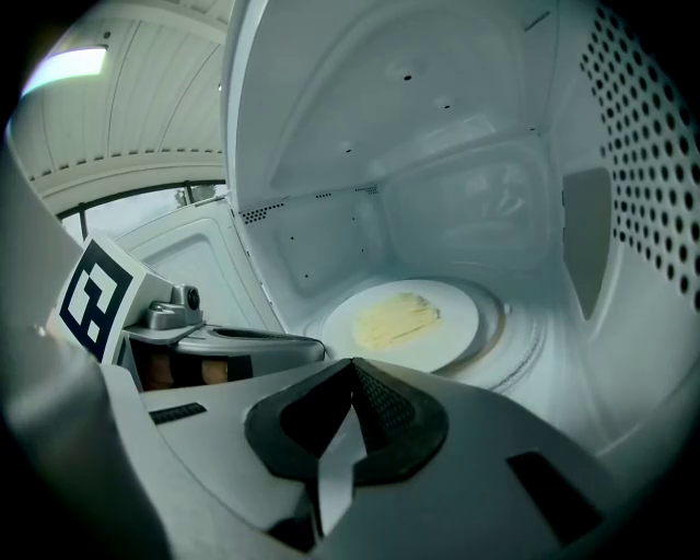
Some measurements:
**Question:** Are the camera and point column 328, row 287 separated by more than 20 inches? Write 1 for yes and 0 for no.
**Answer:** 0

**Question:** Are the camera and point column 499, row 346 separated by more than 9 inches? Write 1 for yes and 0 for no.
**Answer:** 0

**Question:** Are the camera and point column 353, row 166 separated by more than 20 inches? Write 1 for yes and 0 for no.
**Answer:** 0

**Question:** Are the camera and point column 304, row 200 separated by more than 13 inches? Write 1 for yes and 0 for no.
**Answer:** 0

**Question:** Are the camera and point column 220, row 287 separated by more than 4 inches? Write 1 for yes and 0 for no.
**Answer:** 1

